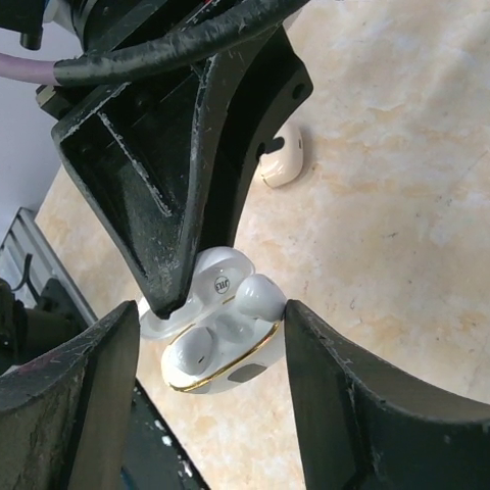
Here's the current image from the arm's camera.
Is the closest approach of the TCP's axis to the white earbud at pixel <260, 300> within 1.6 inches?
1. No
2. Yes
2
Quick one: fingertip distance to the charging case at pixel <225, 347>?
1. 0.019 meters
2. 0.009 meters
1
